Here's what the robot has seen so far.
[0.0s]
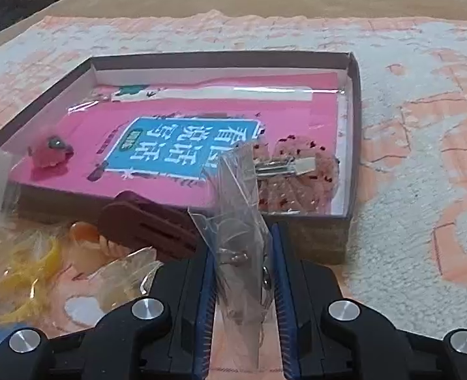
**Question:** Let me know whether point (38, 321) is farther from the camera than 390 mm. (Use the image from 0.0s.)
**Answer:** no

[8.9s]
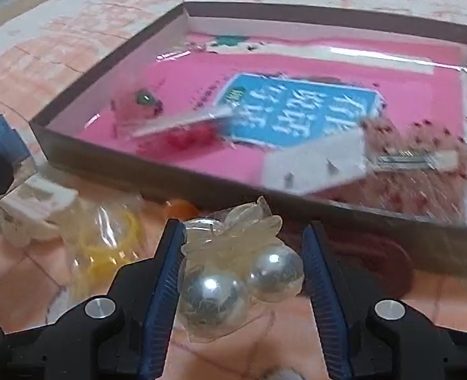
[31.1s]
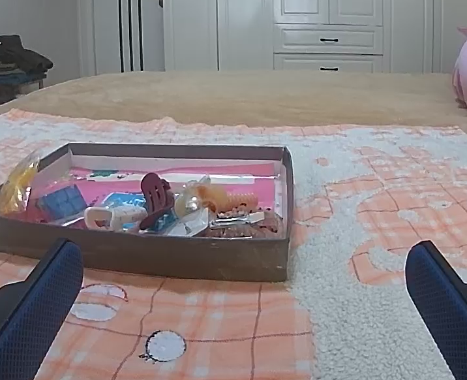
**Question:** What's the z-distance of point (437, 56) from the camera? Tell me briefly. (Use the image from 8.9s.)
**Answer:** Close to 308 mm.

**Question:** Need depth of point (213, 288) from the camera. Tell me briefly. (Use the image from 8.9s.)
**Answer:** Point (213, 288) sits about 115 mm away.

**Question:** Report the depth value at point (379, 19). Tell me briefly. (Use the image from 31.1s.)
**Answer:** Approximately 2539 mm.

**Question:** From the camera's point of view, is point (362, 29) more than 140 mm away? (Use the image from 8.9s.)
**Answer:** yes

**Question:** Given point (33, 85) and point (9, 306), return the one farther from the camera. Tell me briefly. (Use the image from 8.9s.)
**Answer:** Point (33, 85) is further.

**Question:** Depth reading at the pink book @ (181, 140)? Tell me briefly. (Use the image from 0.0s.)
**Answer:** 338 mm, roughly.

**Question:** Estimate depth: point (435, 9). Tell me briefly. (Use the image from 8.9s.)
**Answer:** About 389 mm from the camera.

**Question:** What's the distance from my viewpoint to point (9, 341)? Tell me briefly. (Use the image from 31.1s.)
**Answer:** Maybe 70 mm.

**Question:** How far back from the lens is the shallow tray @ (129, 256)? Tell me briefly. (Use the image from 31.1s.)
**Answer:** Its depth is about 313 mm.

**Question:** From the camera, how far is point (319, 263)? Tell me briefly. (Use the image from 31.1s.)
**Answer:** Around 324 mm.

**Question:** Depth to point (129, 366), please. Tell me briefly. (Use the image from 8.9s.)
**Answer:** It's 72 mm away.

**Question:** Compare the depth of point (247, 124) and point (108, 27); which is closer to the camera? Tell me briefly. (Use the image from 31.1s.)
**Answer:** Point (247, 124) is closer to the camera.

